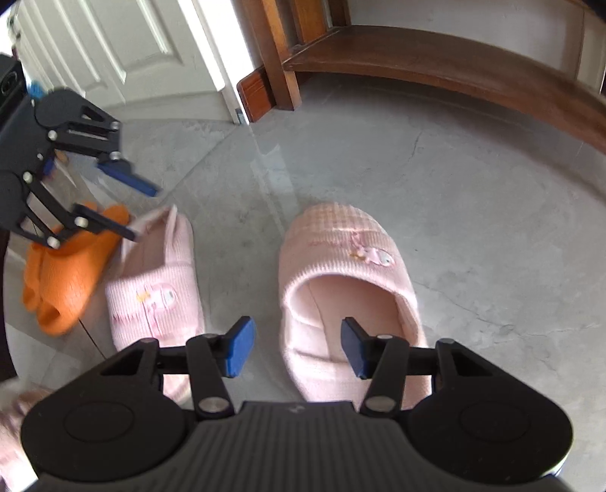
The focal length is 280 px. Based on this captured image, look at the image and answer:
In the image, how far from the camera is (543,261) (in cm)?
19.2

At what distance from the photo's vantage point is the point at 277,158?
0.35 metres

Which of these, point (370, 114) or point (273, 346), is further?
point (370, 114)

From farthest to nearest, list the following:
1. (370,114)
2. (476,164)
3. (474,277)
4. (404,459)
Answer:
(370,114)
(476,164)
(474,277)
(404,459)

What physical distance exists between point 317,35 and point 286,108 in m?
0.20

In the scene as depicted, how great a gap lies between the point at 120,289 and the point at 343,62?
43.8cm

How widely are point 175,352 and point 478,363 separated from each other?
0.10 meters

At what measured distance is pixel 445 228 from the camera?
0.24m

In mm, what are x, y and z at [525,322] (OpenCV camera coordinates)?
(181, 52, 172)

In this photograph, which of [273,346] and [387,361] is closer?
[387,361]

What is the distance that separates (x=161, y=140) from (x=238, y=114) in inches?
6.69

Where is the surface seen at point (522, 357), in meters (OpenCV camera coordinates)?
(0.171, 0.076, 0.159)

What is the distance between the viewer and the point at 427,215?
0.25 meters

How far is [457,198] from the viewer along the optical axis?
0.823ft

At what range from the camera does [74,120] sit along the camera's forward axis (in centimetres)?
15.5

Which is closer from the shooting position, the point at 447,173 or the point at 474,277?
the point at 474,277

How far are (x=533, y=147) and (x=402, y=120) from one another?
0.626 feet

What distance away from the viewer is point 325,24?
0.46 meters

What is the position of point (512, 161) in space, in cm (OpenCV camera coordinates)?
(25.5, -11.5, 25.9)

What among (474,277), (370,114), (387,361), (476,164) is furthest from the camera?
(370,114)

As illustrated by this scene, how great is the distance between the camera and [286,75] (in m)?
0.41

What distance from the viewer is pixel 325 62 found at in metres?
0.38

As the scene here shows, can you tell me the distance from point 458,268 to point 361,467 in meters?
0.22
